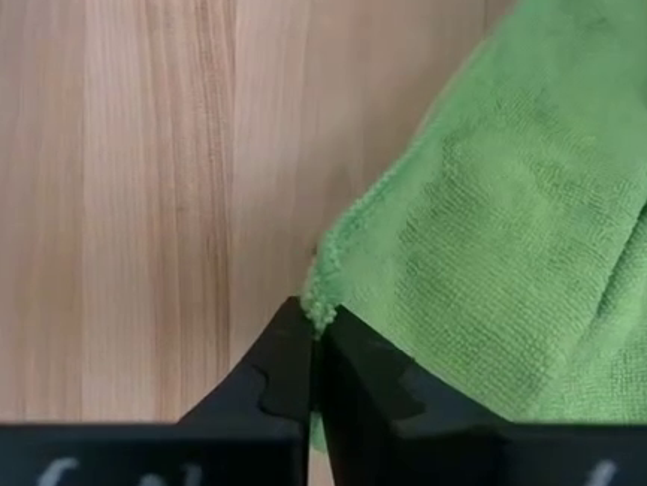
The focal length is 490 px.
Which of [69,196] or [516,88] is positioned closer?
[69,196]

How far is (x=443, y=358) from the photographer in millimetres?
170

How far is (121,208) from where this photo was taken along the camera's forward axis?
0.15 meters

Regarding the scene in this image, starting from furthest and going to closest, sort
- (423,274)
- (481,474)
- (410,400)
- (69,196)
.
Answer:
(423,274) → (69,196) → (410,400) → (481,474)

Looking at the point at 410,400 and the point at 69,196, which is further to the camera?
the point at 69,196

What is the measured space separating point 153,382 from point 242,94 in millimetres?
98

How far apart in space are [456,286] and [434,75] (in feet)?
0.25

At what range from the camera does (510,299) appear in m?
0.17

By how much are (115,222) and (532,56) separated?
0.16 metres

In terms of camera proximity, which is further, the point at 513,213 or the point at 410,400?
the point at 513,213

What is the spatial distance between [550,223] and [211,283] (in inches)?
4.68

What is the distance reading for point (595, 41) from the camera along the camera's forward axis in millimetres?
184

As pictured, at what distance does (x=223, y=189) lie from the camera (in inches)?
6.22

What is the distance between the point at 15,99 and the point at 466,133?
0.15 m

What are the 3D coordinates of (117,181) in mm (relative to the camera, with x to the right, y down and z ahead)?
(-64, -19, 147)

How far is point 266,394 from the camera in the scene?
0.06 metres

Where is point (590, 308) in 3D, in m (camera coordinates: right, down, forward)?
(0.092, 0.023, 0.177)

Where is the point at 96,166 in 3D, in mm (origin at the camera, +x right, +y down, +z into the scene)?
(-70, -24, 144)

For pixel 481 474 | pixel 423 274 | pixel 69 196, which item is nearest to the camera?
pixel 481 474

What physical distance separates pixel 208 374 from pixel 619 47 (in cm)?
18.7

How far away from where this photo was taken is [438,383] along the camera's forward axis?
6.7 centimetres

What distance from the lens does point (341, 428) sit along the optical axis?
8.5 centimetres

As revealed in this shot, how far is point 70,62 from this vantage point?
14.0 cm
